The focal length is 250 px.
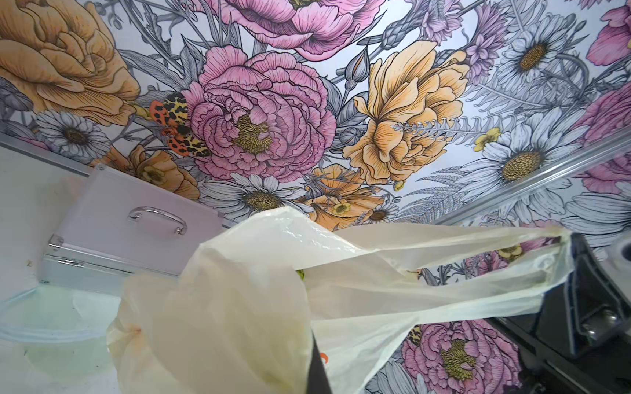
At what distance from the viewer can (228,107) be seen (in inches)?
19.62

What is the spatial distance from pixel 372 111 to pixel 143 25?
1.467 feet

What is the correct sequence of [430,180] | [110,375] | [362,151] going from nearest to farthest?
1. [110,375]
2. [362,151]
3. [430,180]

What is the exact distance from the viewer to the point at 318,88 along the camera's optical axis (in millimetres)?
499

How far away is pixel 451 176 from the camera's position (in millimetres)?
758

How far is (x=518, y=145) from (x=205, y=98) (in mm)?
786

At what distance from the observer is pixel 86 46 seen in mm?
381

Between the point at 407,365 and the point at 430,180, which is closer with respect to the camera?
the point at 430,180

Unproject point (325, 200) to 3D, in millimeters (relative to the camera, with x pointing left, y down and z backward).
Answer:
(-27, 9, -767)

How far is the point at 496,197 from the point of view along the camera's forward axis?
83.1 centimetres

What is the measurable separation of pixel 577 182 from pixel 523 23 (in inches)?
19.53

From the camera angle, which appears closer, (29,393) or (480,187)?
(29,393)

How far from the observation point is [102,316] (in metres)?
0.443

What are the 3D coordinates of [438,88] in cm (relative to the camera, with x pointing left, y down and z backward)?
(-25.6, -21.5, -54.0)

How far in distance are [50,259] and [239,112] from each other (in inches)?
15.31

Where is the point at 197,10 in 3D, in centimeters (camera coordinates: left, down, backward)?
(18.5, -27.4, -37.2)

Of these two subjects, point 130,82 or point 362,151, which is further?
point 362,151

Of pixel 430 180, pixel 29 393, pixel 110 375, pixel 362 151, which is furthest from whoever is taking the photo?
pixel 430 180

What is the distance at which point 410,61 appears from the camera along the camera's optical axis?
1.602 feet

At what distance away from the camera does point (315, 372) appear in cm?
6.4

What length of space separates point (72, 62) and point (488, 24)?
73.4cm

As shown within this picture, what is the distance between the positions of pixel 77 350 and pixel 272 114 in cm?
54.1

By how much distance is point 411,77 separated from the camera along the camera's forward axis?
0.512m
